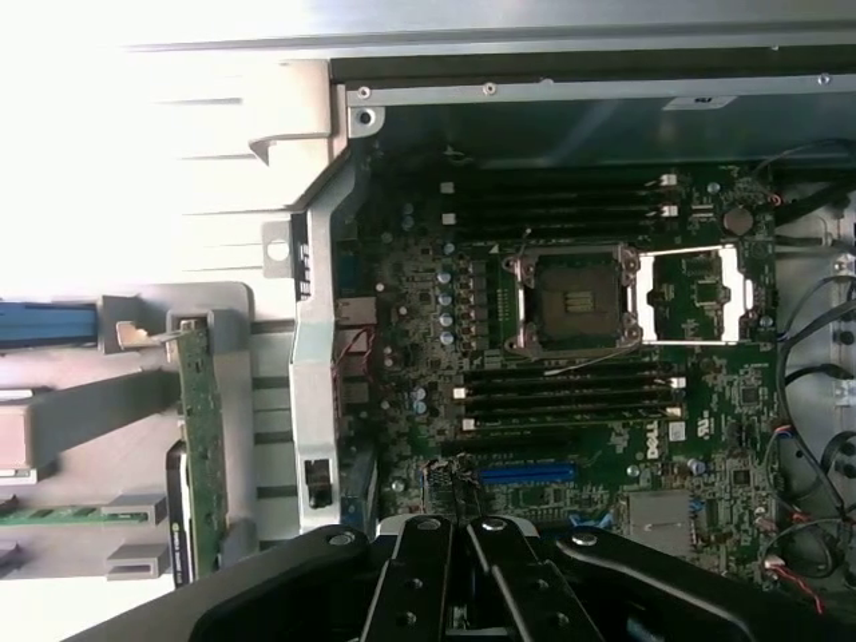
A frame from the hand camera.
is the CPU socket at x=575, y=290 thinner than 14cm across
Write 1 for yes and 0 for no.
1
